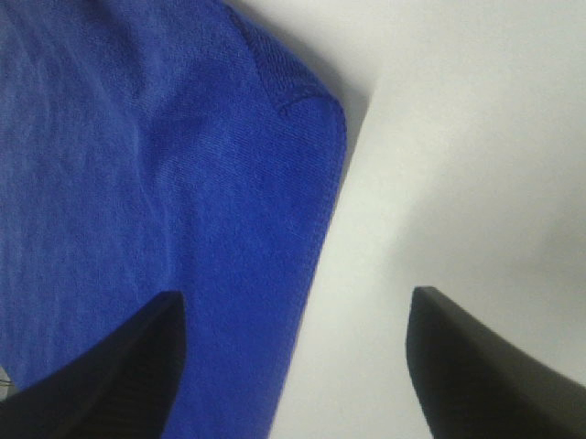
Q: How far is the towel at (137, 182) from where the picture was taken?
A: 0.263 m
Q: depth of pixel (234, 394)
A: 0.245 m
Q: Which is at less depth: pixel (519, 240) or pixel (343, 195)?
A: Pixel (519, 240)
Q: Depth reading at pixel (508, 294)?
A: 0.165 m
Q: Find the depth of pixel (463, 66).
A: 0.163 m
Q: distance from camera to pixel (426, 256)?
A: 0.180 m
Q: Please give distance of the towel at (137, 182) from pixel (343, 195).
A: 0.130 m
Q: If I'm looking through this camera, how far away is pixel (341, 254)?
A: 0.201 m
